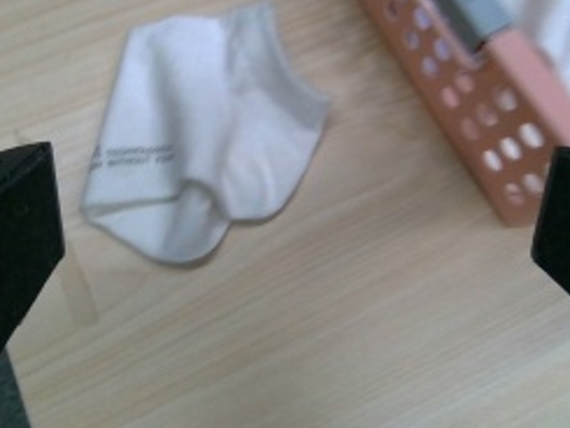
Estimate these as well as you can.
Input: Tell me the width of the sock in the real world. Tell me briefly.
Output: In reality, the sock is 9.1 cm wide.
